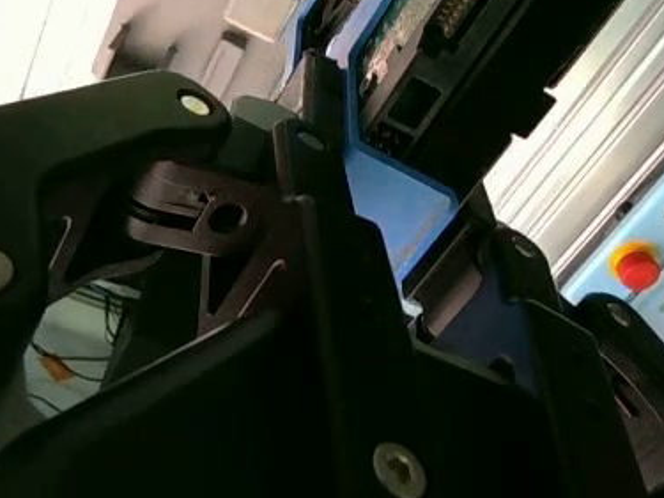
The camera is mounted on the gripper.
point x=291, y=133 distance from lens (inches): 5
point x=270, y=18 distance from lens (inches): 12
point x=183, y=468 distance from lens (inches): 3
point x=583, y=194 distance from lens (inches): 22
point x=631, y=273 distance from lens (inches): 20
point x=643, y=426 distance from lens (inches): 4
